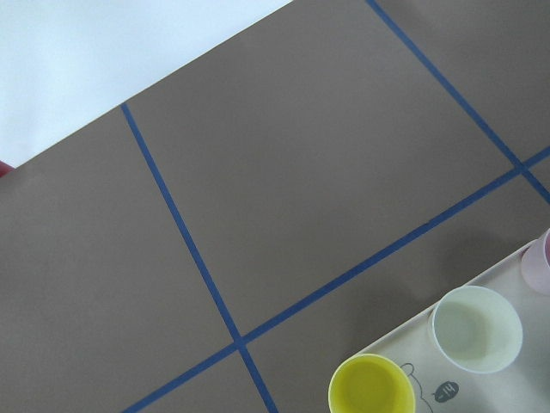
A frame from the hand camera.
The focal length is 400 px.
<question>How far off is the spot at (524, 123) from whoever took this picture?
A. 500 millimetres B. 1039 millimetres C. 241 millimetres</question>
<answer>A</answer>
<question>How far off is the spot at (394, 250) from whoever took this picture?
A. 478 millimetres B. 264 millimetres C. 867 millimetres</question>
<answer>A</answer>
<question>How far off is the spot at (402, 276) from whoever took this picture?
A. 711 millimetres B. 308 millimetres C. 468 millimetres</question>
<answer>C</answer>
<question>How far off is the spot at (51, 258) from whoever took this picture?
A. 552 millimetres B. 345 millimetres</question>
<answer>A</answer>
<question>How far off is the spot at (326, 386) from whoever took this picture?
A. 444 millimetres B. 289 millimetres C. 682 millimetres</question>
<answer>A</answer>
